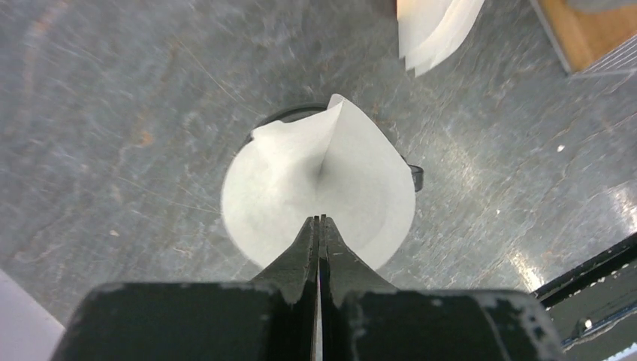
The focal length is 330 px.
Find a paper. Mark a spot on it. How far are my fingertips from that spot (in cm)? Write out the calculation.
Where the fingertips would meet: at (319, 222), depth ≈ 14.9 cm
Paper: at (319, 165), depth ≈ 24.7 cm
Forward = object depth − fingertip depth = 24.7 − 14.9 = 9.8 cm
Right of the fingertips ≈ -0.1 cm
Down from the fingertips ≈ -3.0 cm
Total distance = √(forward² + right² + down²) = √(9.8² + (-0.1)² + (-3.0)²) = 10.2 cm
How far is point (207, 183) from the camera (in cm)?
37.7
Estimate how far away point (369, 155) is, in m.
0.193
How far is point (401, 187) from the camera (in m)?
0.184
